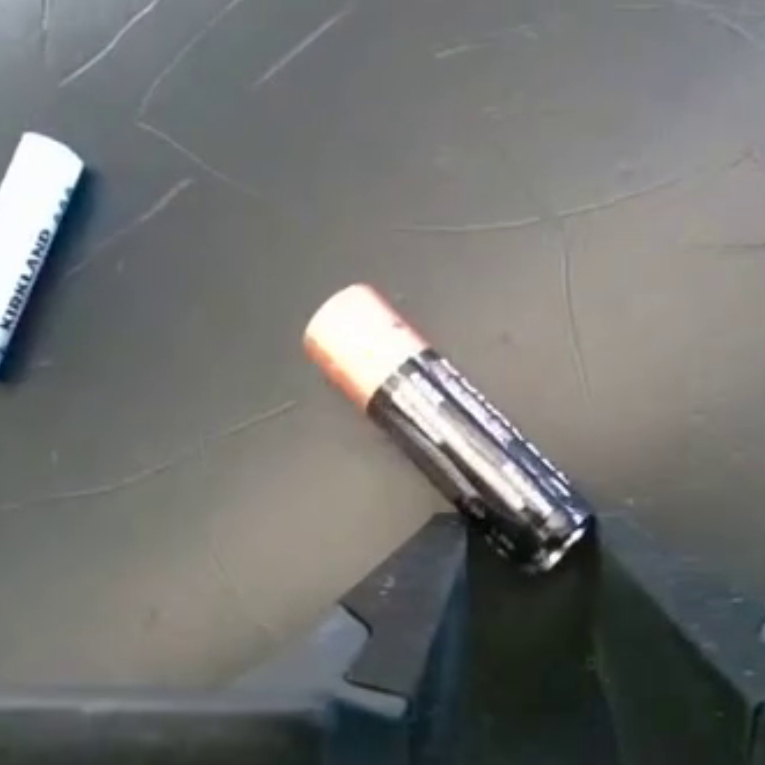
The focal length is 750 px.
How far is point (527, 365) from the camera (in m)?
0.112
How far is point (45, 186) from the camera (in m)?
0.124
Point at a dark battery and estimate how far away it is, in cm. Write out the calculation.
Location: (453, 434)
Edge pixels: (323, 304), (567, 549)
Span in the image = √((567 - 323)² + (549 - 304)²) = 346 px
Actual span ≈ 5.1 cm
Depth = focal length × actual span / span in the image = 750 × 5.1 / 346 = 11.1 cm
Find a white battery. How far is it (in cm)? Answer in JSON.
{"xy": [8, 256], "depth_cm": 12.2}
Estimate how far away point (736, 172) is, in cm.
11.1
